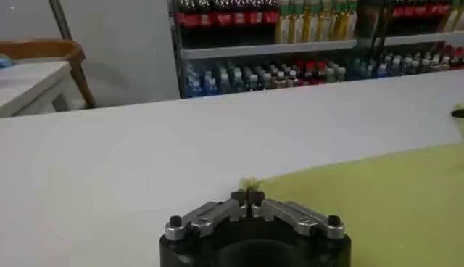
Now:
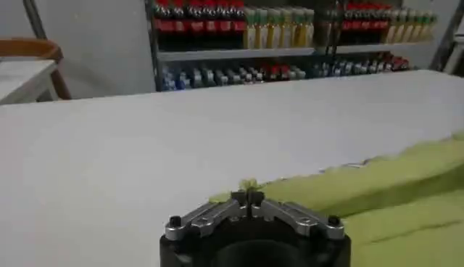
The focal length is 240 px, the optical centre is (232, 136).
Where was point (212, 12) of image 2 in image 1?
[240, 3]
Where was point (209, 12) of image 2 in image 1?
[238, 3]
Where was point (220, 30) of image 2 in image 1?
[249, 23]
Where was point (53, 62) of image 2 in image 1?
[67, 63]
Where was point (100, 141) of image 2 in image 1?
[96, 175]
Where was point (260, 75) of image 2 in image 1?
[294, 72]
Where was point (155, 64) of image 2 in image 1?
[178, 63]
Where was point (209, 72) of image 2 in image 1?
[236, 70]
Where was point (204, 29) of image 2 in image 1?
[231, 22]
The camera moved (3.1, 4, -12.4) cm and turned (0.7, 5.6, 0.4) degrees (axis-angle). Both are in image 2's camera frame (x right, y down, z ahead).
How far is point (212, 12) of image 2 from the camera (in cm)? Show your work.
In image 1: (240, 3)
Lens distortion: small
Corrected for the turn = (240, 3) rotated by (-0.7, -5.6, -0.4) degrees = (216, 7)
Parallax in y = 7 - 12 = -5 px, too small to triangulate
Depth ~ 117.3 cm
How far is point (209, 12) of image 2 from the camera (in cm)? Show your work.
In image 1: (238, 3)
Lens distortion: small
Corrected for the turn = (238, 3) rotated by (-0.7, -5.6, -0.4) degrees = (214, 7)
Parallax in x = 214 - 209 = 5 px, too small to triangulate
Depth ~ 116.9 cm
